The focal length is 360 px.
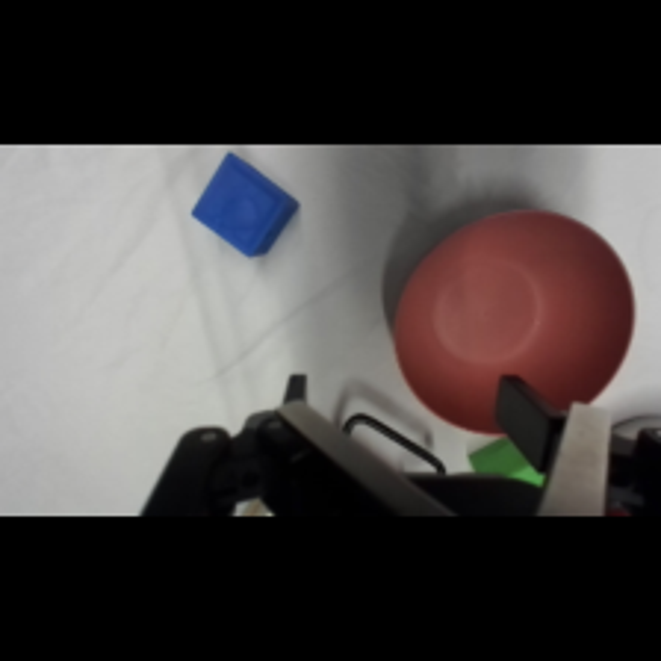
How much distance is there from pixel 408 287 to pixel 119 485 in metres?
0.39

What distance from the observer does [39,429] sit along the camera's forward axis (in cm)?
39.5

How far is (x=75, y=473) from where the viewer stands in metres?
0.41

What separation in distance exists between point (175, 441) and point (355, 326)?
233 millimetres

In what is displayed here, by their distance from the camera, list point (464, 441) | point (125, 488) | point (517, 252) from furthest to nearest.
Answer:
point (125, 488) > point (464, 441) > point (517, 252)

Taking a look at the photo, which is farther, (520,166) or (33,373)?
(33,373)

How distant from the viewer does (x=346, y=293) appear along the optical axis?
334 mm

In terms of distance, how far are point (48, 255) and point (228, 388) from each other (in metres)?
0.21

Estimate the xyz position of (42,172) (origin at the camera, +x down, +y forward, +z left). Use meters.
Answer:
(-0.149, 0.326, 0.264)

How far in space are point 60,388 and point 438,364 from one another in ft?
1.28

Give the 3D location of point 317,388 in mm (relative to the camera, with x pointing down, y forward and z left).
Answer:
(54, 360, 15)

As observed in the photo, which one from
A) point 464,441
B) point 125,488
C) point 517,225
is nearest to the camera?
point 517,225

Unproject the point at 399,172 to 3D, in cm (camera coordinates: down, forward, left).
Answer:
(-13.9, 30.5, -5.8)

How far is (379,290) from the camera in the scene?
331 millimetres

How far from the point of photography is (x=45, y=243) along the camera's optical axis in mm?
342

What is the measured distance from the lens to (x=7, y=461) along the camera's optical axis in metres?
0.41

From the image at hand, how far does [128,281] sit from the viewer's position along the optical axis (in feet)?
1.14

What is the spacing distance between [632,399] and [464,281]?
201 mm

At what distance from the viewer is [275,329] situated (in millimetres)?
347

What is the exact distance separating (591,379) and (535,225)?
0.429 ft

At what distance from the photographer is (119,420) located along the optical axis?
1.263 ft

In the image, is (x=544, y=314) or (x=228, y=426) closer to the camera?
(x=544, y=314)
